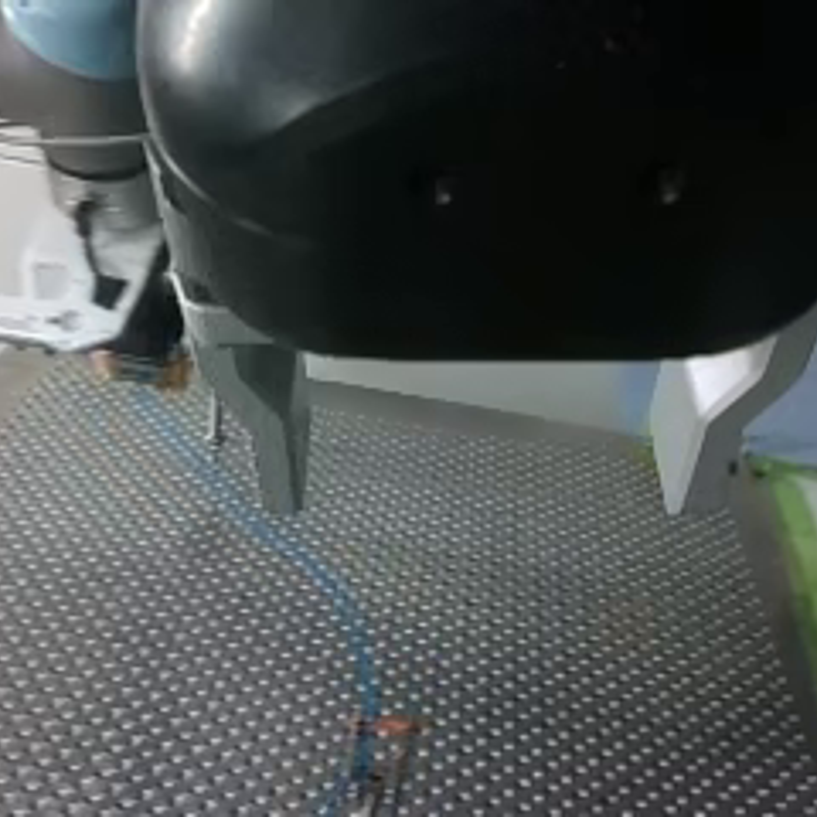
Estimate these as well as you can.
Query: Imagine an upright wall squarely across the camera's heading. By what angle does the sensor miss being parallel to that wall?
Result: 31°
